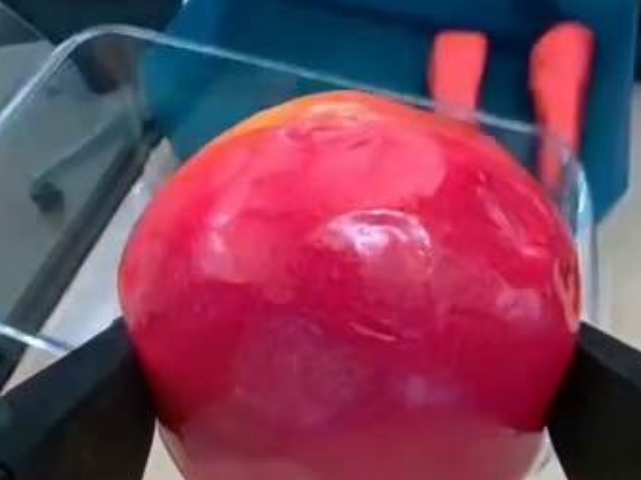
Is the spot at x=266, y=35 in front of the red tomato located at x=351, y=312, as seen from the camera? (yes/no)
no
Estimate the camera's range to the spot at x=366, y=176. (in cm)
8.3 cm from the camera.
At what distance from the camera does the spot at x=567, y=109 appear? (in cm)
Somewhere near 38.5 cm.
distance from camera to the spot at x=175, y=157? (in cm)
Depth: 37.5 cm.
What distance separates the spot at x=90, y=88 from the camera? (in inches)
12.2 in.
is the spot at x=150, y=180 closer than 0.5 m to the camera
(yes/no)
yes
